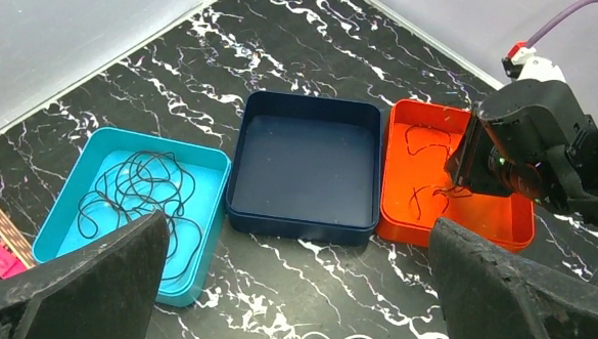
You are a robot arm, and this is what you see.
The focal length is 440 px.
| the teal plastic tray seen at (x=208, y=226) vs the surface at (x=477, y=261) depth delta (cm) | 39.6 |
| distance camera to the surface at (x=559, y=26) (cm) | 60.7 |
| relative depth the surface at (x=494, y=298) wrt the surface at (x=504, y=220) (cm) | -48.1 |
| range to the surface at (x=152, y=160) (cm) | 59.9 |
